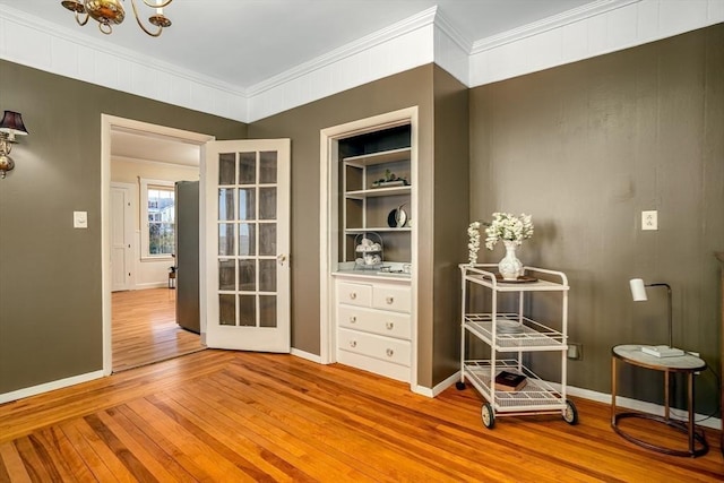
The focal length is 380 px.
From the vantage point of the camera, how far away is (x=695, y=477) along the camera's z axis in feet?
6.02

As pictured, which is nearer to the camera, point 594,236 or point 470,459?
point 470,459

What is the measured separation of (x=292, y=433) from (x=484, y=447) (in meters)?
1.11

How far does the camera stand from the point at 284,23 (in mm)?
2848

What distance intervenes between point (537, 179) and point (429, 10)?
1455mm

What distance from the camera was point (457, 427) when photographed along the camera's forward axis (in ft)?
7.63

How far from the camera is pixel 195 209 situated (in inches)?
178

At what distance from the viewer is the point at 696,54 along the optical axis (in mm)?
2311

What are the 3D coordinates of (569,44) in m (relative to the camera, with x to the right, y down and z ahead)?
(1.50, -1.42, 2.72)

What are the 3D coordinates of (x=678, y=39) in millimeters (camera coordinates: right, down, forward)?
(1983, -1270, 2357)

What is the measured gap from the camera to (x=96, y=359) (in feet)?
10.1

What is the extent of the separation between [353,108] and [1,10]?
8.34 ft

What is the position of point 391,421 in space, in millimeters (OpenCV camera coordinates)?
(191, 1145, 2393)

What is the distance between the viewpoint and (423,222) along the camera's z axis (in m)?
2.79

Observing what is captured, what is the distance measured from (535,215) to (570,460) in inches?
64.6

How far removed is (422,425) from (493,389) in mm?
501

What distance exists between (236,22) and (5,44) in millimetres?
1598

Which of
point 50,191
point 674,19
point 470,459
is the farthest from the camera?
point 50,191

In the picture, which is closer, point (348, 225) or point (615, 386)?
point (615, 386)

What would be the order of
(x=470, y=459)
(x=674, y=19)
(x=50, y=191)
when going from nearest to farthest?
(x=470, y=459)
(x=674, y=19)
(x=50, y=191)

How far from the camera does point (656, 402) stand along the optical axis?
2.44 metres

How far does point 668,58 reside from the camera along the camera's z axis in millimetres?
2391

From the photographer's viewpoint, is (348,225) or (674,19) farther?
(348,225)
